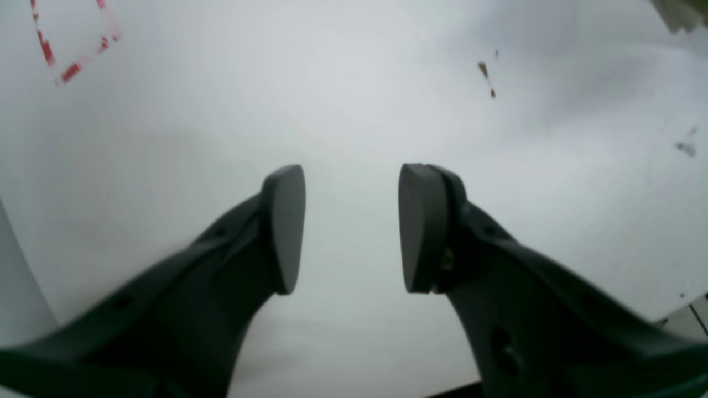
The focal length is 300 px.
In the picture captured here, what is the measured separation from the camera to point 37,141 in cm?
29.4

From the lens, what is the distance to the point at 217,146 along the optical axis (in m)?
0.248

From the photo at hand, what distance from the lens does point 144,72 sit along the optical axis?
25.3 cm

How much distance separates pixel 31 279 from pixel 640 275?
55.2cm

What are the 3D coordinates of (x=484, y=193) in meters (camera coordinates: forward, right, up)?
(0.204, 0.084, 0.006)

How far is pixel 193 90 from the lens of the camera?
0.246 m

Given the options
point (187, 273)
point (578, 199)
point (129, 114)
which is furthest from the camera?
point (129, 114)

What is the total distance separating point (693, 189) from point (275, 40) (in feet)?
0.947

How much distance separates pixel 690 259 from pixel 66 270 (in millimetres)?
515

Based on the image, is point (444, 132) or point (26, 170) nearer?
point (444, 132)

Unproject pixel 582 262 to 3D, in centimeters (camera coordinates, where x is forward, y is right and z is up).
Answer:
(19.6, 14.6, -3.9)

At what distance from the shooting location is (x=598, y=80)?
7.02 inches

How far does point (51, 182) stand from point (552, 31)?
44.6cm

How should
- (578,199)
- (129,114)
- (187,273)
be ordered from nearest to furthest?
(187,273)
(578,199)
(129,114)

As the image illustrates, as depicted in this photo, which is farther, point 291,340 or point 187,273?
point 291,340

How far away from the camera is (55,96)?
0.914ft

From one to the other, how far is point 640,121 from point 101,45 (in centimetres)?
41.0

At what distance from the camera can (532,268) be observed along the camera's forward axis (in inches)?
2.46

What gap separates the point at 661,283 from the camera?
0.609 feet

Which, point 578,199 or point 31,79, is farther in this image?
point 31,79

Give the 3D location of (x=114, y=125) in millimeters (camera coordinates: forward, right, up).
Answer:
(268, -222, 70)

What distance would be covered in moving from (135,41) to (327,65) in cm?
17.2

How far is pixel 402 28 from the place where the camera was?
0.199 m
